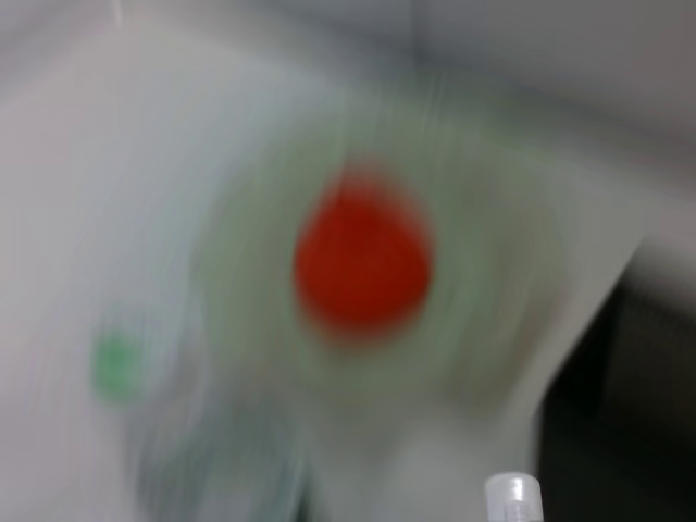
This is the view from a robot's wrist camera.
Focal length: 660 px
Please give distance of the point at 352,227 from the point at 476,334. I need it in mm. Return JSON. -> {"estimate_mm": 96}
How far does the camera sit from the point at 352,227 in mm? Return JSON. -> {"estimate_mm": 368}
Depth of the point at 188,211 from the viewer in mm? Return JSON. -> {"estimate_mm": 500}
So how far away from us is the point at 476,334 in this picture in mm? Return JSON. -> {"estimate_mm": 382}
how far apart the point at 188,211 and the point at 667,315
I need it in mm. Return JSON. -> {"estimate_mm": 350}
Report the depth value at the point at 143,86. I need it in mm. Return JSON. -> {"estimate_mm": 611}
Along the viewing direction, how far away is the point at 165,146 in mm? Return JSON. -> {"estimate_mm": 553}
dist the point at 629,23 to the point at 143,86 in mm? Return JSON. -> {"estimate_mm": 414}
